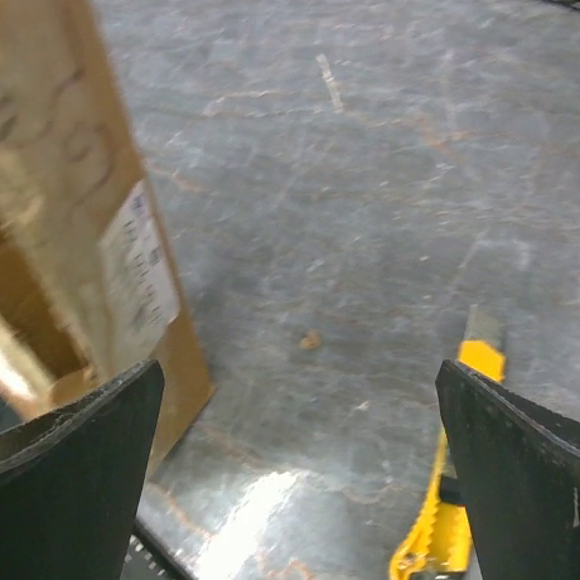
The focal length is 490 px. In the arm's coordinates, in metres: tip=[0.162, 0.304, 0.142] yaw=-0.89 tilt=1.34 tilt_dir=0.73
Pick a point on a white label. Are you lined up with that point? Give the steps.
White label: pixel (145, 303)
Going straight down, the gripper lands at: (360, 449)
Error right in the picture ~ -0.066 m
Error up in the picture ~ 0.039 m
Picture right, in the arm's axes = (cos(yaw), sin(yaw)) = (cos(-0.89), sin(-0.89)) = (0.629, -0.777)
Picture up, in the arm's axes = (-sin(yaw), cos(yaw)) = (0.777, 0.629)
Move = error right * picture right + error up * picture up = -0.066 * (0.629, -0.777) + 0.039 * (0.777, 0.629) = (-0.011, 0.076) m
New position = tip + move = (0.162, 0.304) + (-0.011, 0.076) = (0.151, 0.380) m
Distance to move = sqrt((-0.011)**2 + 0.076**2) = 0.077 m
Lined up (within 0.02 m)? 0.077 >= 0.02, so no
